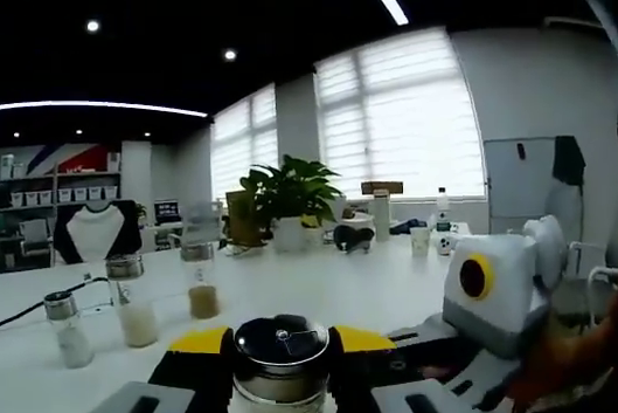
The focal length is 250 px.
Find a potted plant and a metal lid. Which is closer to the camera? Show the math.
Potted plant: pixel (294, 190), depth ≈ 86.4 cm
Metal lid: pixel (120, 268), depth ≈ 25.2 cm
Comparison: 25.2 < 86.4
Closer to the camera: metal lid
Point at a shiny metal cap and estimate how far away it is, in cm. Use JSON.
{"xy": [194, 252], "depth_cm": 36.2}
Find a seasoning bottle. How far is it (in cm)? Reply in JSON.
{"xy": [133, 309], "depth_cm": 25.8}
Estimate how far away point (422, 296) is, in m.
0.383
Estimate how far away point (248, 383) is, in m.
0.088
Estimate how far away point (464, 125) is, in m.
1.580
